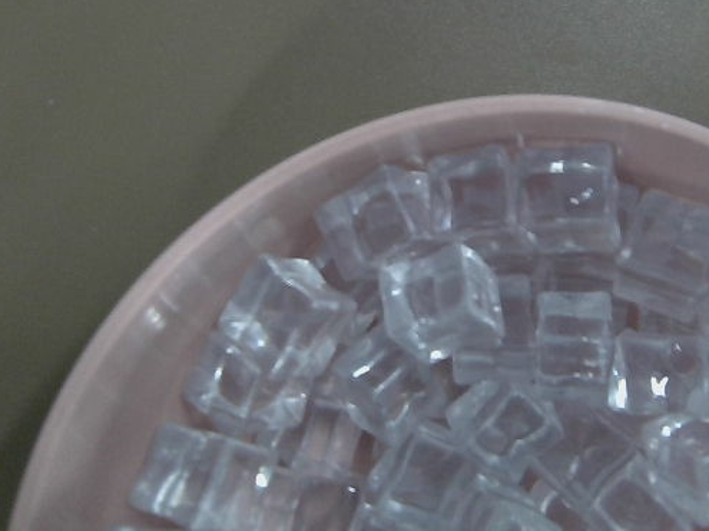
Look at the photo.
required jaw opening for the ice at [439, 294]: 2.9 centimeters
